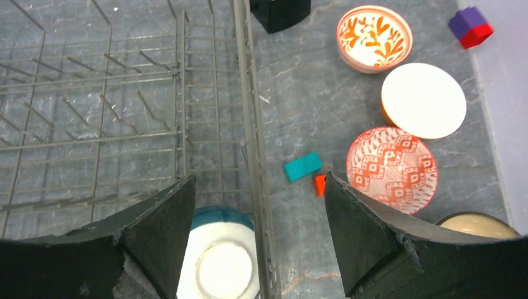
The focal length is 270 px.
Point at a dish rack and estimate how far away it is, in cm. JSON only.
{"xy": [131, 105], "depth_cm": 43.4}
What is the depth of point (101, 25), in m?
0.48
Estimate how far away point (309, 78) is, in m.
0.45
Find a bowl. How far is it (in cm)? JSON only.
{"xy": [391, 163], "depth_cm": 38.8}
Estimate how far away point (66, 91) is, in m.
0.44
